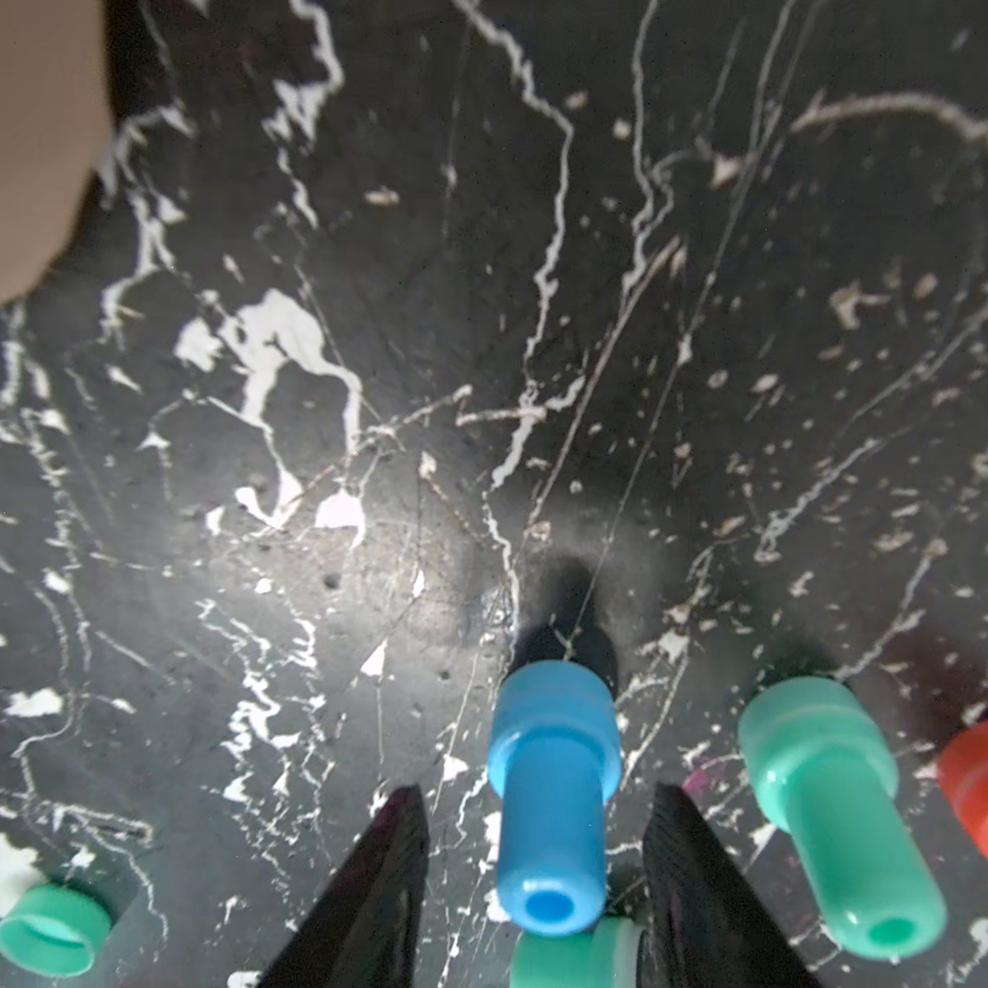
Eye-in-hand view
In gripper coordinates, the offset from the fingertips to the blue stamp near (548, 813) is 0.000 metres to the right, 0.007 metres up and 0.004 metres back.
